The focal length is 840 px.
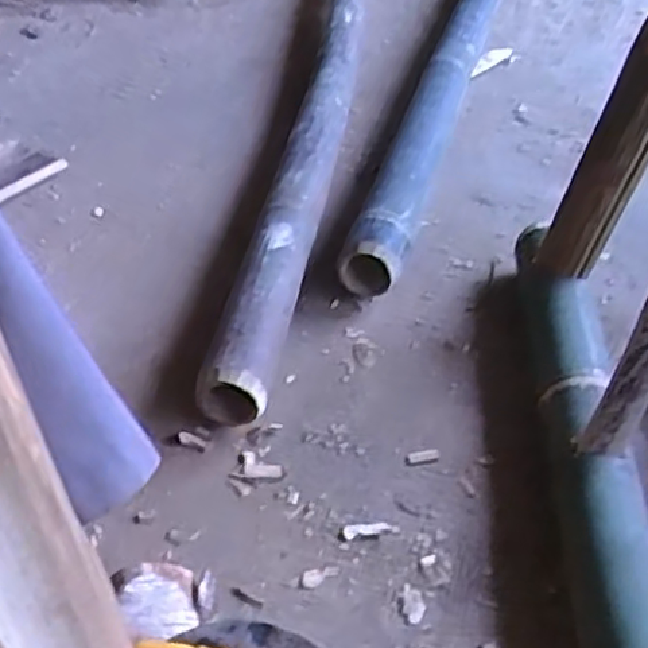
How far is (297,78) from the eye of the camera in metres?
1.114

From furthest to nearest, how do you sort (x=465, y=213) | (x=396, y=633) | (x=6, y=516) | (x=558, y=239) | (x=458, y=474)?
(x=465, y=213) > (x=558, y=239) > (x=458, y=474) > (x=396, y=633) > (x=6, y=516)

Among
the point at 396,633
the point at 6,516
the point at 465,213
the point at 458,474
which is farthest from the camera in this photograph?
the point at 465,213

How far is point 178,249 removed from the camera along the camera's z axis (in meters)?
0.956

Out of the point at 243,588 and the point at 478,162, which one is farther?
the point at 478,162

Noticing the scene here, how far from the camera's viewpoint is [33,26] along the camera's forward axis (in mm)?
1283

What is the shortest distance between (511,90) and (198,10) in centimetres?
55.2

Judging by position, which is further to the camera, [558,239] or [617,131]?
[558,239]

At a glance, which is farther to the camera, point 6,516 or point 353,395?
point 353,395

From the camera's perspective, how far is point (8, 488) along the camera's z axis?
0.213 metres

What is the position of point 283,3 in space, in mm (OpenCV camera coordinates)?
(-67, -530, 1386)

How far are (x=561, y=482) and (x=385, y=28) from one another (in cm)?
96.1

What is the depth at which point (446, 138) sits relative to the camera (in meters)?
0.972

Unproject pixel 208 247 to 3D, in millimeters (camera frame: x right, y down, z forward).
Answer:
(-131, -87, 945)

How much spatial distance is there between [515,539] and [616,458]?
9.7cm

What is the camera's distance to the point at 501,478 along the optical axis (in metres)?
0.677

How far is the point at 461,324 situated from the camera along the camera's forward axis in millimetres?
800

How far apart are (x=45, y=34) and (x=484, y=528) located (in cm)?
103.9

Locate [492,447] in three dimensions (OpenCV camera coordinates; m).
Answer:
(0.139, 0.102, 0.701)

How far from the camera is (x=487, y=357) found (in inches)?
29.93

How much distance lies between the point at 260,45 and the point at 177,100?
0.205m

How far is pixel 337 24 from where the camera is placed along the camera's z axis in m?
1.145

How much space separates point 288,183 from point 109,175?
0.241 meters
